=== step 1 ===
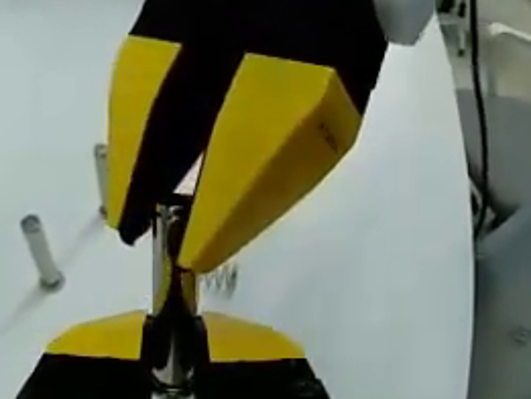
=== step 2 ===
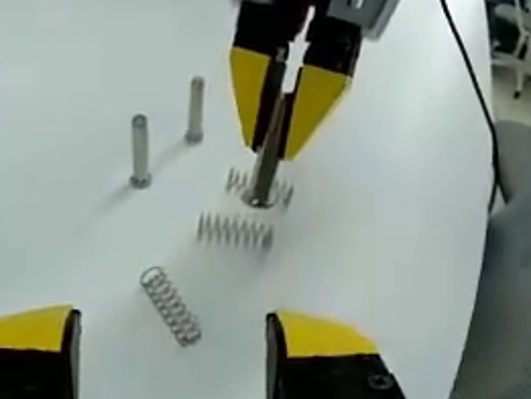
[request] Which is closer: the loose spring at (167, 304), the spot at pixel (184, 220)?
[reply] the loose spring at (167, 304)
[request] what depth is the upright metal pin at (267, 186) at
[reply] roughly 0.212 metres
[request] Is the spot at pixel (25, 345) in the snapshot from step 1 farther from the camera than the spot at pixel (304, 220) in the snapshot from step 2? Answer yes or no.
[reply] no
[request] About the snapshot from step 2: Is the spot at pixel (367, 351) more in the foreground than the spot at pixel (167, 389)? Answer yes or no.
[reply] yes
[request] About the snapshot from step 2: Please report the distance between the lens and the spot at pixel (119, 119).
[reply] roughly 0.381 metres
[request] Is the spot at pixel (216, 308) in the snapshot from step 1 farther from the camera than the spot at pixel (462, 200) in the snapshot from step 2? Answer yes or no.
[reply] no
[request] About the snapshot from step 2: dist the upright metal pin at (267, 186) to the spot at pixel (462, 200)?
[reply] roughly 0.240 metres
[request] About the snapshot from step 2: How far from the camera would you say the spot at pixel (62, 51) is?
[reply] roughly 0.464 metres
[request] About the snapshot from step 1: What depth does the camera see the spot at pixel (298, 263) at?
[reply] roughly 0.289 metres
